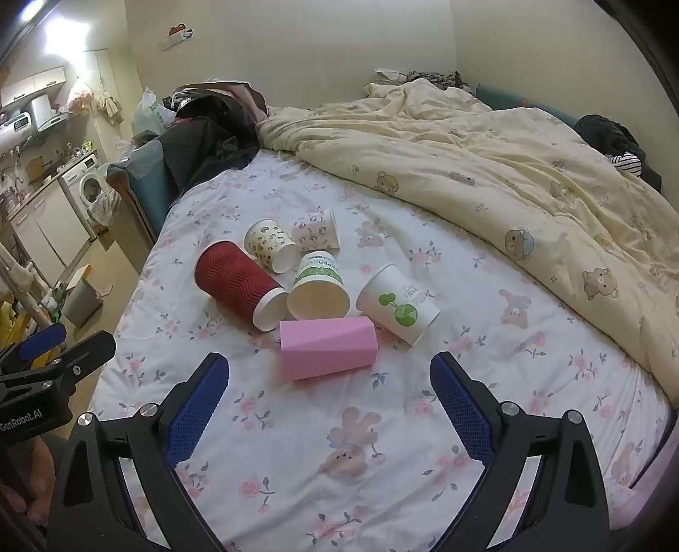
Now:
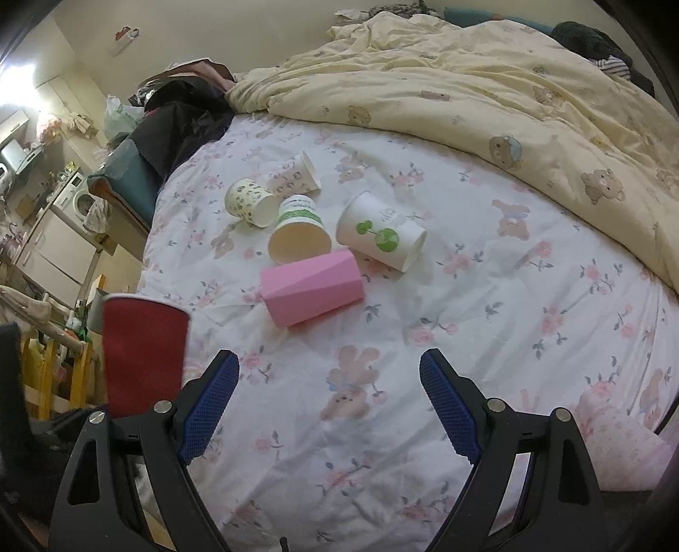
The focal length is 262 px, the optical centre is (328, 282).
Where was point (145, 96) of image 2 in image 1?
[180, 102]
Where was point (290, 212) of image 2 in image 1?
[316, 268]
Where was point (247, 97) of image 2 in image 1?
[278, 134]
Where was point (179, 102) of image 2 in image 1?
[210, 119]
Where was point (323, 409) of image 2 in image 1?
[321, 463]
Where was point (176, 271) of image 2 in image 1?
[178, 293]
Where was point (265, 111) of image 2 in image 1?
[292, 153]
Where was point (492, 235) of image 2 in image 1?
[495, 322]
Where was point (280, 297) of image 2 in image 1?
[295, 352]
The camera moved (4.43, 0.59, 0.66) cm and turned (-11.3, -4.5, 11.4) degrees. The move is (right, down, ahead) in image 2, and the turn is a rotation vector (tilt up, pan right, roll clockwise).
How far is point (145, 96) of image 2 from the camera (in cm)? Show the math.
Same point in image 1: (180, 102)
Lens distortion: too large to triangulate
Depth: about 78.2 cm
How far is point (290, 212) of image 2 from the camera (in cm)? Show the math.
Same point in image 1: (316, 268)
Lens distortion: small
Without the rotation = (316, 268) rotated by (11.3, 4.5, -11.4) degrees = (329, 216)
Shift in x = 329 - 290 = 39 px
Pixels from centre = 329 - 328 = 1 px
Depth = (focal length * move right - pixels from centre * move ahead) / shift = (262 * 4.43 - 1 * 0.66) / 39 = (1160.66 - 0.66) / 39 = 1160 / 39 = 29.7 cm
